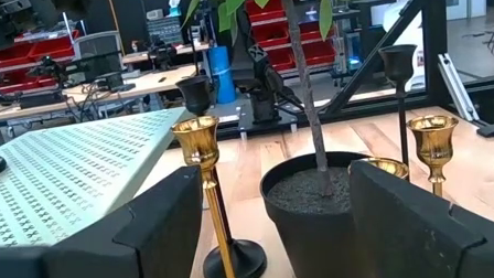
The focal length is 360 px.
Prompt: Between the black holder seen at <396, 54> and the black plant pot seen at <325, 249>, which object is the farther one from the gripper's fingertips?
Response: the black holder

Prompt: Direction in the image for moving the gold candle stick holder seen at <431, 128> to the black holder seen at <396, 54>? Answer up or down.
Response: up

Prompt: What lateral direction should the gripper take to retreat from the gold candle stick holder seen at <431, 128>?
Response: left

